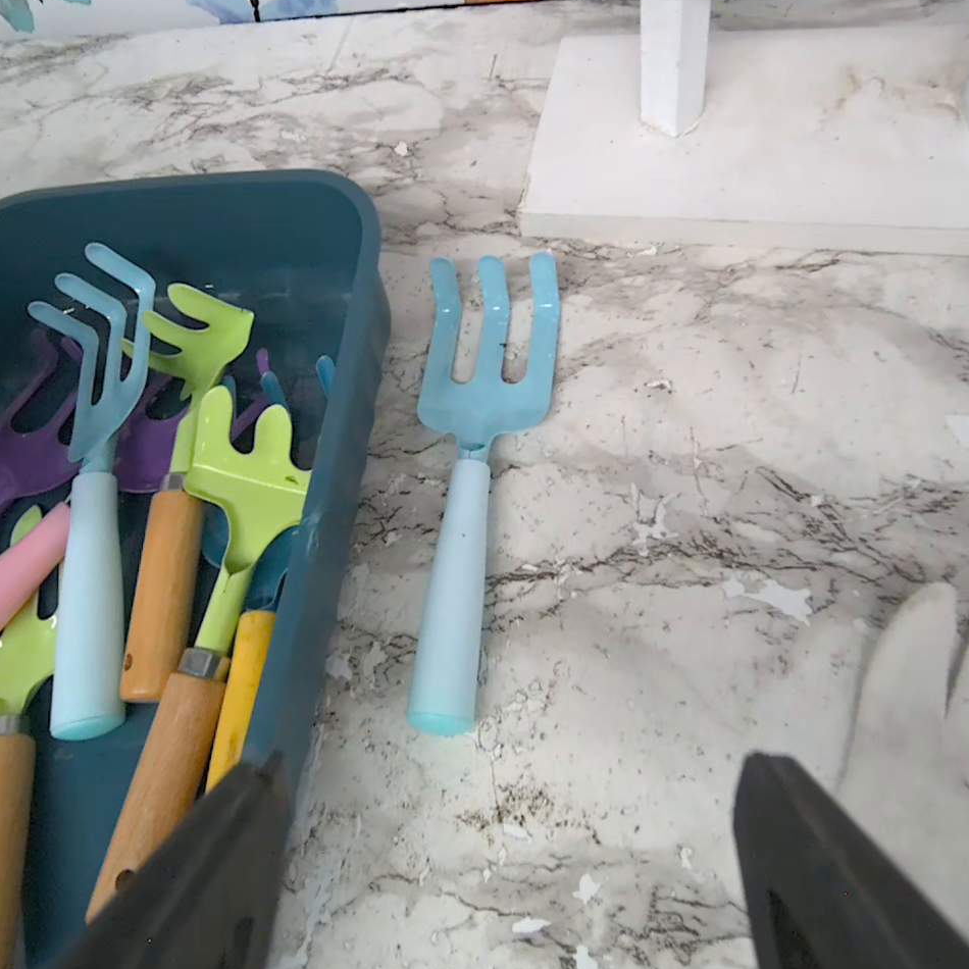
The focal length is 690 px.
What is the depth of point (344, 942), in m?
0.235
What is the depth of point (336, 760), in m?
0.265
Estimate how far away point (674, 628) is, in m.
0.267
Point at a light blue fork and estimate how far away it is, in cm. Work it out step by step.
Pixel: (483, 406)
Opposite edges: (456, 735), (498, 259)
Span in the image = √((498 - 456)² + (735 - 259)²) = 478 px
True span ≈ 20.2 cm
Distance = focal length · true span / span in the image = 690 · 20.2 / 478 = 29.2 cm
